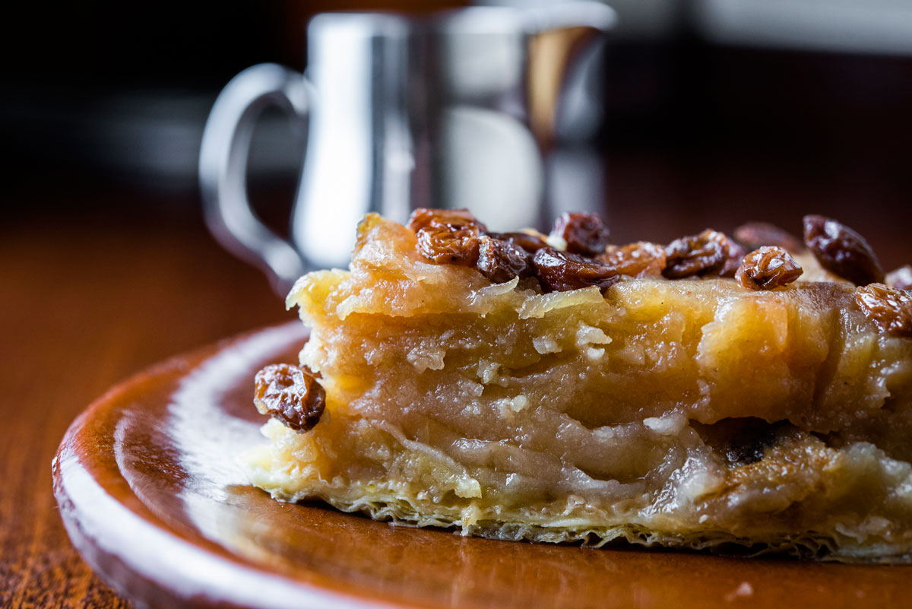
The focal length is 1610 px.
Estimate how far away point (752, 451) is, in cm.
23.2
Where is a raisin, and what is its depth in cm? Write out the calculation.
Location: (571, 271)
Edges: (534, 265), (619, 279)
Apparent size = √((619 − 534)² + (279 − 265)²) = 86 px
True size ≈ 1.3 cm
Depth = focal length × true size ÷ apparent size = 1610 × 1.3 ÷ 86 = 24.3 cm
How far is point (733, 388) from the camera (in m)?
0.230
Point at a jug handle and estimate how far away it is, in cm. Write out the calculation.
Location: (233, 166)
Edges: (248, 261), (250, 68)
Apparent size = √((250 − 248)² + (261 − 68)²) = 193 px
True size ≈ 5.0 cm
Depth = focal length × true size ÷ apparent size = 1610 × 5.0 ÷ 193 = 41.7 cm
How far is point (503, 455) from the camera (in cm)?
23.5
